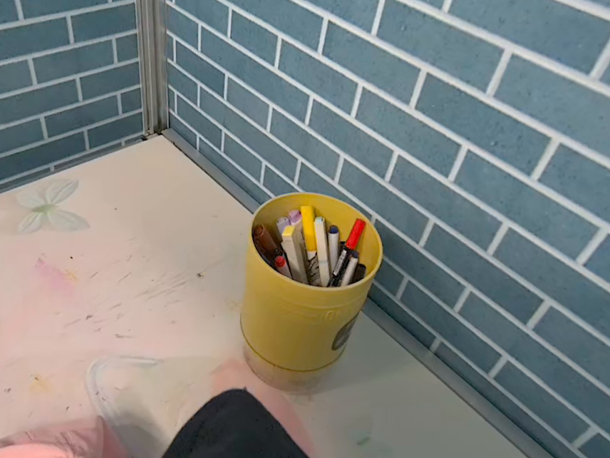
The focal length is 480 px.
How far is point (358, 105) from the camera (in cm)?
50.9
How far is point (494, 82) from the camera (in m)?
0.396
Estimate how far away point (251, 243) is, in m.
0.406
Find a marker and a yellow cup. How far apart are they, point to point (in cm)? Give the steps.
Marker: at (321, 228), depth: about 45.3 cm
Yellow cup: at (297, 317), depth: about 41.0 cm
Gap across the image: about 7.8 cm
Depth gap = 45.3 - 41.0 = 4.3 cm
Distance = sqrt(gap across the image^2 + depth gap^2) = sqrt(7.8^2 + 4.3^2) = 8.9 cm
